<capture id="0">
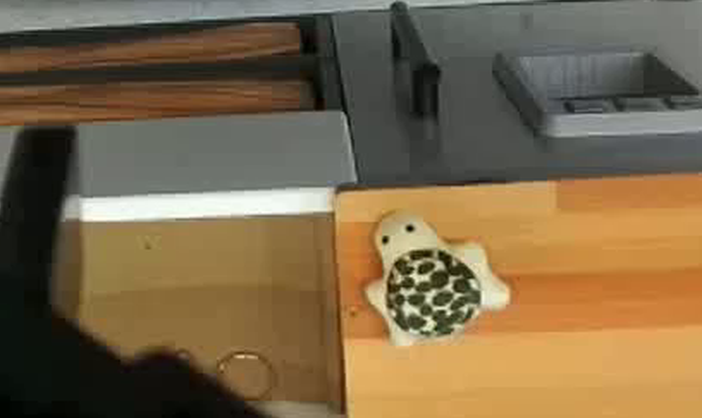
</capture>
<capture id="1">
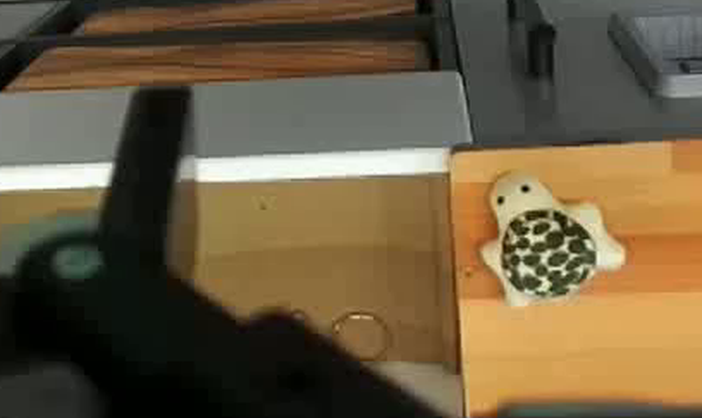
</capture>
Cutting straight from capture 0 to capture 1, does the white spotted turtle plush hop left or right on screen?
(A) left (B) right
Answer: B
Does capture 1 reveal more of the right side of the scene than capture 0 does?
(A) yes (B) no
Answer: B
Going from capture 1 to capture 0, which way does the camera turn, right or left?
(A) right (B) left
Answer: A
